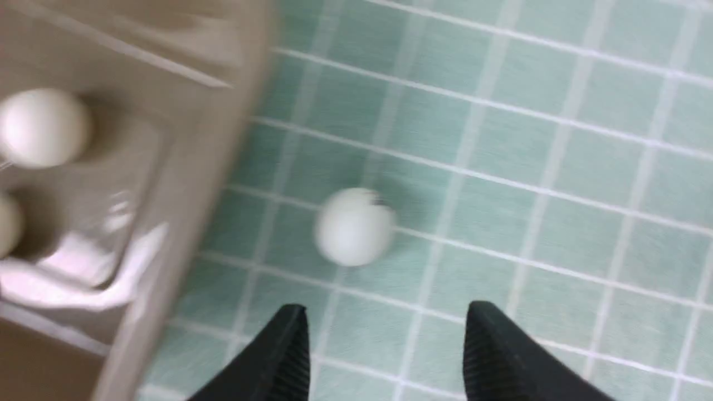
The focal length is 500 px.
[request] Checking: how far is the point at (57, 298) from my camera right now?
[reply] Close to 288 mm.
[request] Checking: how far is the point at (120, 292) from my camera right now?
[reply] Close to 288 mm.
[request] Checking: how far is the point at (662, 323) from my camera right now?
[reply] Close to 272 mm.
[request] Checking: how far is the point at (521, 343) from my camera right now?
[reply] Close to 94 mm.
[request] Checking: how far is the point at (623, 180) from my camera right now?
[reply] Close to 273 mm.
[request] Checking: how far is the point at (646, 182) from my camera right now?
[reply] Close to 273 mm.
